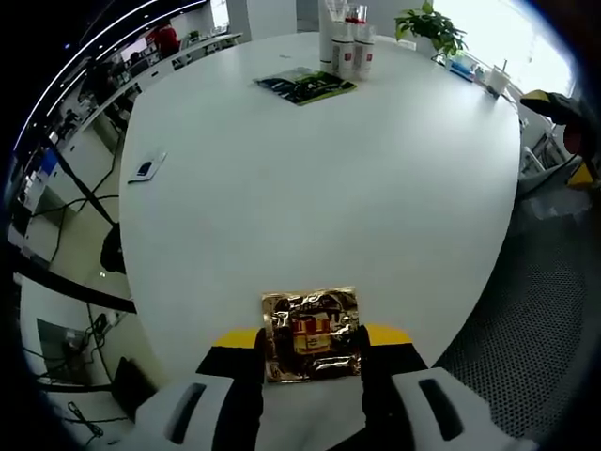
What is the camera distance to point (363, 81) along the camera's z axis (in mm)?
257

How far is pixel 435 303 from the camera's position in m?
0.114

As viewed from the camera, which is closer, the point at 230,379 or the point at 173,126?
the point at 230,379

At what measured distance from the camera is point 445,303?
4.47 inches

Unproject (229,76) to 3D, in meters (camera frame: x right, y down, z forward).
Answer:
(-0.169, -0.340, 0.290)

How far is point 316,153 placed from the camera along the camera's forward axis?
0.167m

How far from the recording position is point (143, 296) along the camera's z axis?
0.110 m

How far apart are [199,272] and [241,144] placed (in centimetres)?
13.0

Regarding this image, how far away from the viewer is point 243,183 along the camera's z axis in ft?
0.501

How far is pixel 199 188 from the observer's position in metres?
0.153

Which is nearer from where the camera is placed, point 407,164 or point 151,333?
point 151,333

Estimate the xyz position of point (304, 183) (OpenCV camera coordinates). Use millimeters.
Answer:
(-4, -42, 152)

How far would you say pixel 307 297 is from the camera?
116 millimetres

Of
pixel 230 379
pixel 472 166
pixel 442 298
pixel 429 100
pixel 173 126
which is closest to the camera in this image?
pixel 230 379

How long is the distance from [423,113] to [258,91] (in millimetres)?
254

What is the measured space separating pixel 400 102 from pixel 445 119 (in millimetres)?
82

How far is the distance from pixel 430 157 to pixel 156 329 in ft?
0.975

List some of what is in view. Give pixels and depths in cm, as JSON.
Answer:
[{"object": "gold foil packet", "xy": [311, 334], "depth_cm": 10.6}]
